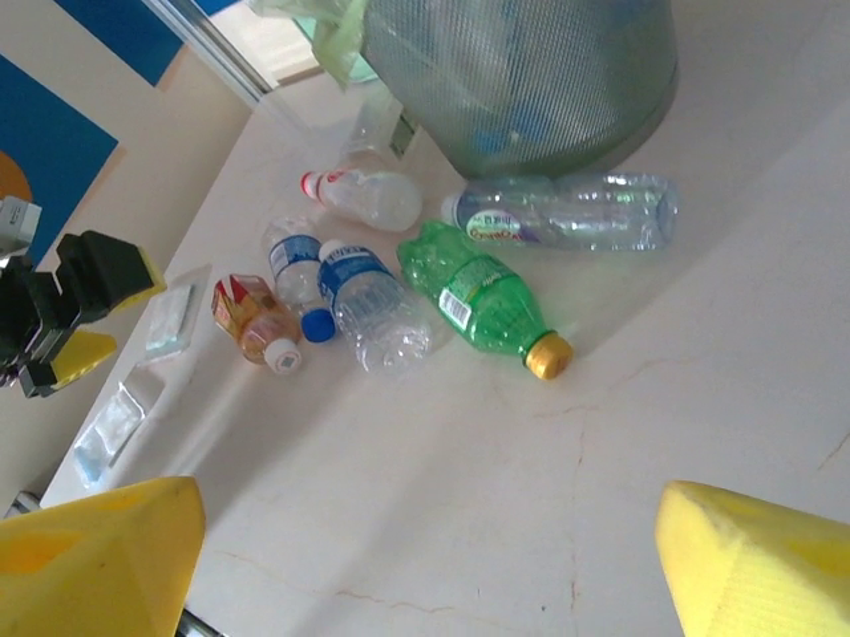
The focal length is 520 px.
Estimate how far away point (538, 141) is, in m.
0.39
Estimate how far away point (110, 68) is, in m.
0.75
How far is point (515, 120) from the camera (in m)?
0.37
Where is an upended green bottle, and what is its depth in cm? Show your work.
Location: (482, 297)
Opposite edges: (457, 331), (515, 274)
Apparent size = √((515 - 457)² + (331 - 274)²) = 81 px
Real size ≈ 5.7 cm
Depth = focal length · real size / apparent size = 520 · 5.7 / 81 = 36.6 cm
